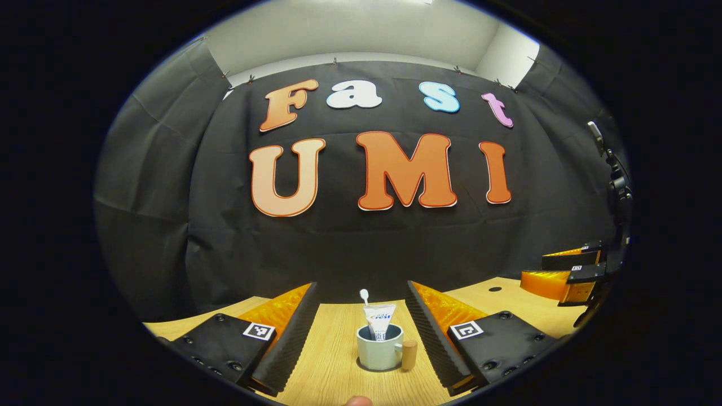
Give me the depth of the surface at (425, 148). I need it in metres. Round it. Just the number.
0.64
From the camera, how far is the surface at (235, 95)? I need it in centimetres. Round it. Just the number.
68
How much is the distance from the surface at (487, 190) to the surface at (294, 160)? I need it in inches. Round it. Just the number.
32
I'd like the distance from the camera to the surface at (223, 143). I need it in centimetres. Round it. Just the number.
63
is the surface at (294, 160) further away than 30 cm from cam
Yes.
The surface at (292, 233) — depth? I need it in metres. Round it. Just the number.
0.61
